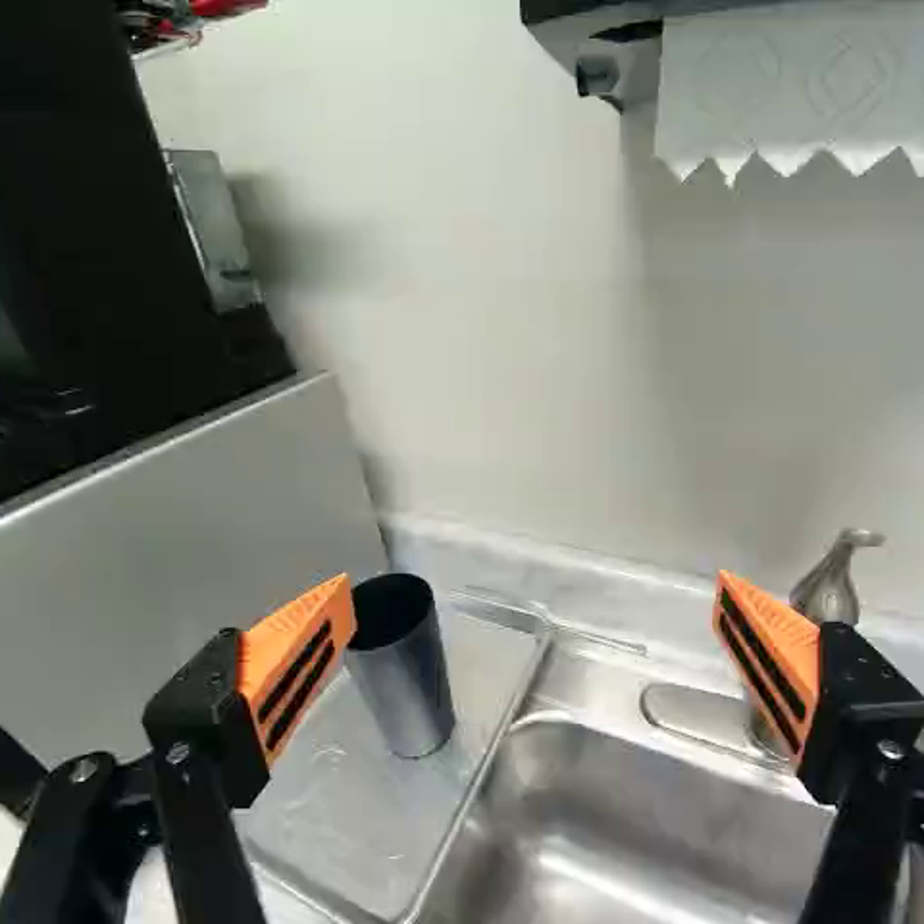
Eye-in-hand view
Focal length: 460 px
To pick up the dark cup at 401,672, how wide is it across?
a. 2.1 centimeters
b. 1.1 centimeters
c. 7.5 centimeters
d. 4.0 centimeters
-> c
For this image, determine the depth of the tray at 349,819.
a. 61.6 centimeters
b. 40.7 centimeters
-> b
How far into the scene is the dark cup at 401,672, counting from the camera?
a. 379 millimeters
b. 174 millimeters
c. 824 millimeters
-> a
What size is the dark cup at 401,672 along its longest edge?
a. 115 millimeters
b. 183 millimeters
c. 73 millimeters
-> b
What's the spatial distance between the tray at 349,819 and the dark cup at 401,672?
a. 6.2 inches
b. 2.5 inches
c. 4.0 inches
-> a
